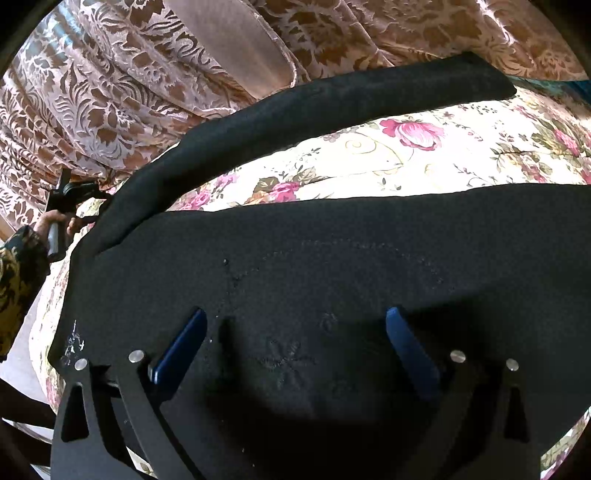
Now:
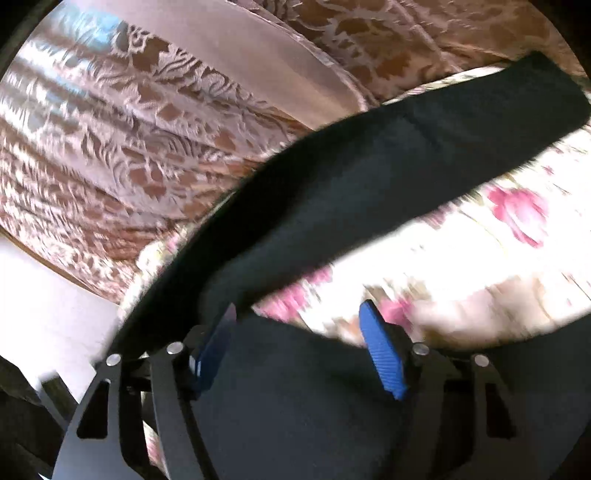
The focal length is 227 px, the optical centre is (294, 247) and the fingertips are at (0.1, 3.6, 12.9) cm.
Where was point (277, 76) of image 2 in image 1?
[236, 46]
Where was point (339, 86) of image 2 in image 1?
[280, 60]
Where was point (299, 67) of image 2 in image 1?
[253, 40]
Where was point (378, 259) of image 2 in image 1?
[276, 162]
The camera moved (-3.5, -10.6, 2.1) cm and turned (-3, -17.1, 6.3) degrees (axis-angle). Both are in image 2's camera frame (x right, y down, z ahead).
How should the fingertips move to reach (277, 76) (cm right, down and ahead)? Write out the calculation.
Same point in image 1: (236, 46)
Lens distortion: too large to triangulate
Depth ≈ 21.6 cm
Right of the camera ≈ -2.1 cm
Down from the camera ≈ -20.6 cm
Offset = (right, down, depth) − fingertips = (-2.1, -20.6, 21.6) − (0.1, 3.6, 12.9) = (-2.2, -24.2, 8.7) cm
Would closing now pinch that exact spot? no
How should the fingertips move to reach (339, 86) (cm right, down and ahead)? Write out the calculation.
Same point in image 1: (280, 60)
Lens distortion: too large to triangulate
Depth ≈ 22.0 cm
Right of the camera ≈ 5.3 cm
Down from the camera ≈ -19.4 cm
Offset = (right, down, depth) − fingertips = (5.3, -19.4, 22.0) − (0.1, 3.6, 12.9) = (5.2, -23.0, 9.1) cm
Would closing now pinch that exact spot? no
